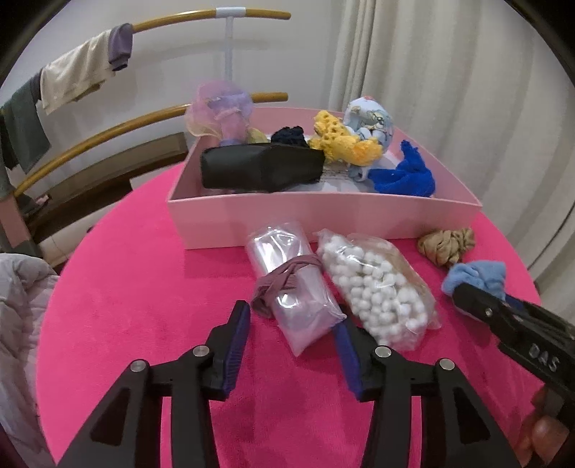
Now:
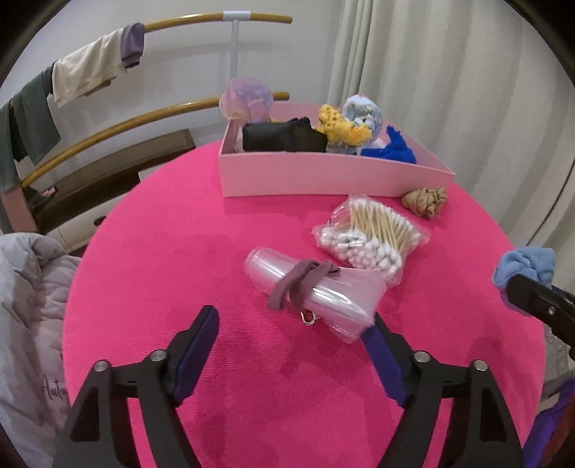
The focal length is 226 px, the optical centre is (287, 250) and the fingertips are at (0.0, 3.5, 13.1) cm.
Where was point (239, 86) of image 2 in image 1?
[212, 93]
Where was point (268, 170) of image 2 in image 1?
[236, 218]
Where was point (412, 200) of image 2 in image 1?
[432, 248]
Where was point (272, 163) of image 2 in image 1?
[241, 208]
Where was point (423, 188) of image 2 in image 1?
[446, 230]
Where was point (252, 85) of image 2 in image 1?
[228, 90]
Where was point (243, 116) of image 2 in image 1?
[214, 132]
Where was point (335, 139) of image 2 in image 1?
[335, 157]
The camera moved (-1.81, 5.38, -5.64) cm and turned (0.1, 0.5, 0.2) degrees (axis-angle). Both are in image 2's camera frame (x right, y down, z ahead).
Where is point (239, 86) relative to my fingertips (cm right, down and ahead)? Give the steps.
Match in image 1: (212, 93)
Lens distortion: too large to triangulate
Estimated depth ≈ 22.4 cm
Right of the camera ≈ -5.9 cm
Down from the camera ≈ -20.6 cm
Offset = (right, down, depth) − fingertips = (-5.9, -20.6, 22.4) − (0.0, 3.5, 13.1) = (-5.9, -24.1, 9.3) cm
Between the fingers? no
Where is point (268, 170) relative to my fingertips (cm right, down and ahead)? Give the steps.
Match in image 1: (236, 218)
Lens distortion: small
With the camera's turn undone = (236, 218) rotated by (-0.1, -0.5, -0.2) degrees = (234, 219)
Shift in y = 219 − 170 = 49 px
Pixels from centre = 219 − 250 = -31 px
Depth = (focal length × move down − pixels from centre × move ahead) ÷ shift = (226 × 5.38 − (-31) × (-5.64)) ÷ 49 = (1215.88 − 174.84) ÷ 49 = 1041.04 ÷ 49 = 21.2 cm
Right of the camera ≈ -1.9 cm
Down from the camera ≈ -7.9 cm
Offset = (right, down, depth) − fingertips = (-1.9, -7.9, 21.2) − (0.0, 3.5, 13.1) = (-1.9, -11.4, 8.1) cm
Between the fingers? no
